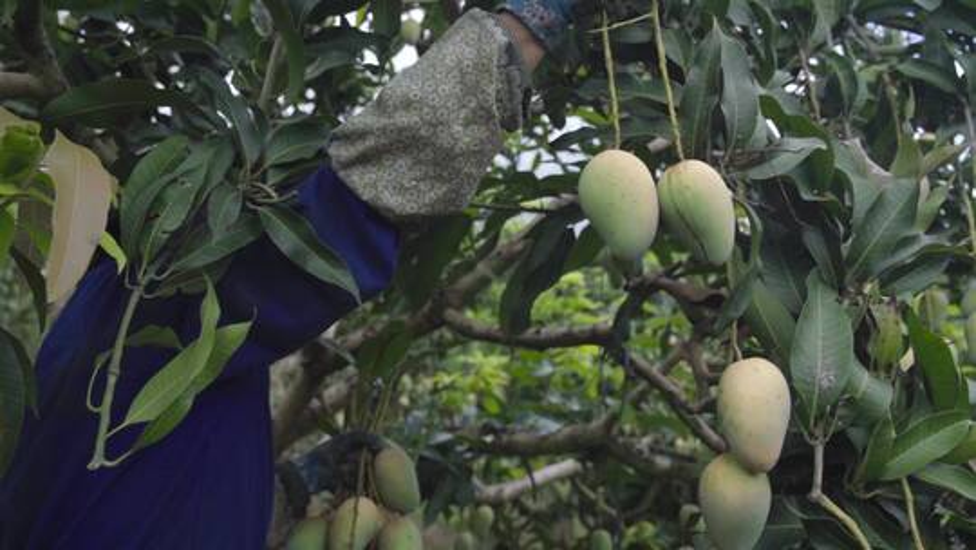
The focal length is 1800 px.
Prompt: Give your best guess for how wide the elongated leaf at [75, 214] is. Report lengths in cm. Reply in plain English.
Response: Width-wise, the elongated leaf at [75, 214] comes in at 4.6 centimeters.

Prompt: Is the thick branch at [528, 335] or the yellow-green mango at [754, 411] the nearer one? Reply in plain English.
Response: Between the thick branch at [528, 335] and the yellow-green mango at [754, 411], the one more in the foreground is the yellow-green mango.

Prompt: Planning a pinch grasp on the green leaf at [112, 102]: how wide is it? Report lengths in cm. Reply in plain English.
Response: The true width of the green leaf at [112, 102] is 4.1 centimeters.

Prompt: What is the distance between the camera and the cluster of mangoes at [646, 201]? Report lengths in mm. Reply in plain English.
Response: The cluster of mangoes at [646, 201] sits 1675 millimeters from the camera.

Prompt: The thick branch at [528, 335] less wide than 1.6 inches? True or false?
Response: True.

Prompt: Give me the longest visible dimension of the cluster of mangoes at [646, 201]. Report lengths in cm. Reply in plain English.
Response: Based on the photo, the length of the cluster of mangoes at [646, 201] is estimated at 14.7 centimeters.

